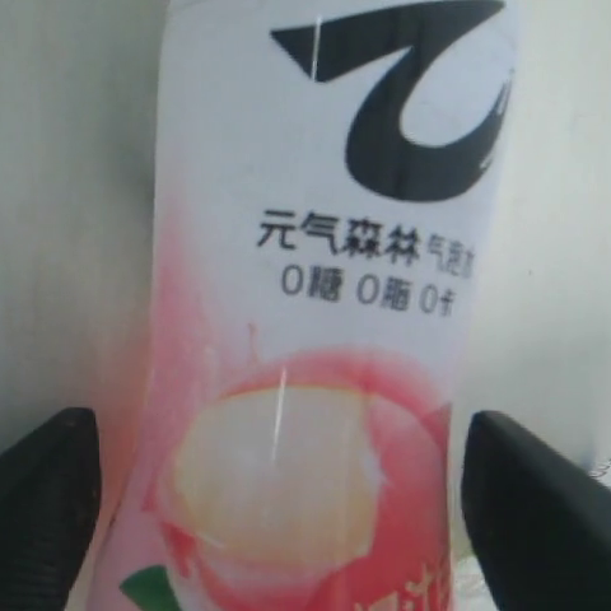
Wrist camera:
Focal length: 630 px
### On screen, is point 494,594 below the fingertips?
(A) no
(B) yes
(B)

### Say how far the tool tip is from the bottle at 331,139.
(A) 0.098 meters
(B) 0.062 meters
(B)

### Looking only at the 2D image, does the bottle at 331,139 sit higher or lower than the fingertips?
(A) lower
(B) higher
(B)

